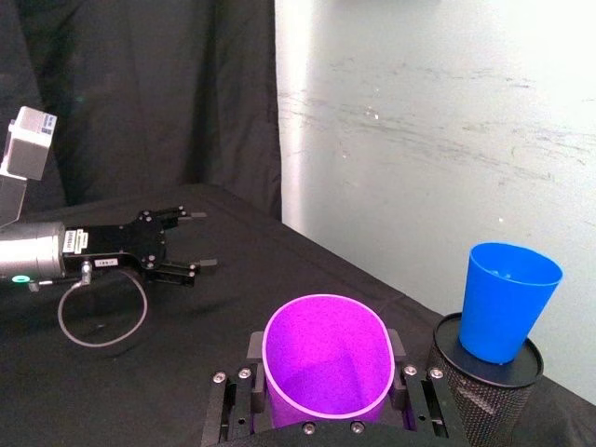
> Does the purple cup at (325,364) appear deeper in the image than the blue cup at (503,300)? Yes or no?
no
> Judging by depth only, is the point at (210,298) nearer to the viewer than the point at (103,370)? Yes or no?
no
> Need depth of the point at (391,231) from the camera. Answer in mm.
883 millimetres
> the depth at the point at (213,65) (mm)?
845 millimetres
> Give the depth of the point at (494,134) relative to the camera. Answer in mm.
650 millimetres
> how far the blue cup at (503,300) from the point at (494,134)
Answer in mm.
491 millimetres
